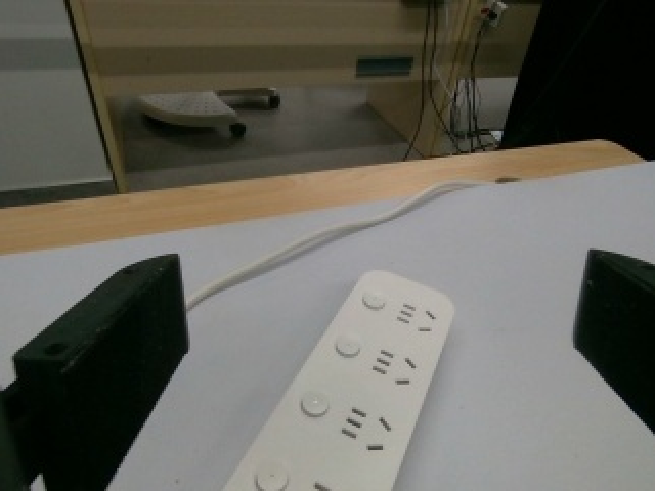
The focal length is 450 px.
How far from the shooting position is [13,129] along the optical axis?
1.178 m

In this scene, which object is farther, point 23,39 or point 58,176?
point 58,176

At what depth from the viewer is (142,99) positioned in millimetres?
1726

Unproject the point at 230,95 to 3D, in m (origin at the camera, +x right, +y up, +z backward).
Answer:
(-0.433, 0.671, -1.986)

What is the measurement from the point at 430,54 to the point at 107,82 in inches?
40.54

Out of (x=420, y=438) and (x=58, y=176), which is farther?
(x=58, y=176)

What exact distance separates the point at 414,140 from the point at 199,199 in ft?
4.923

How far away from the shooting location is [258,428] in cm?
24.9

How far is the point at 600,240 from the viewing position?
0.418 metres

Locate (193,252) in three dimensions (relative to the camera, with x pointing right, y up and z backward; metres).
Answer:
(-0.106, -0.006, -0.353)

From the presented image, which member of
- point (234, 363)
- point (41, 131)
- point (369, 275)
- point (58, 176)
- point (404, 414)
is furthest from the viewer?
point (58, 176)

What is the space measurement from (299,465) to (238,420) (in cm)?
6.0

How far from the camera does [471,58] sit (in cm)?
158.3

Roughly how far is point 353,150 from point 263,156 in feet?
1.189

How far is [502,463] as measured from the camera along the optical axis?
9.69 inches

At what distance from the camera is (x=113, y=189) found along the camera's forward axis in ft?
4.527

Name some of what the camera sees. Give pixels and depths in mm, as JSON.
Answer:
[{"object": "strip", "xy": [351, 393], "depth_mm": 235}]

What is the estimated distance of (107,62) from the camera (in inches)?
47.12
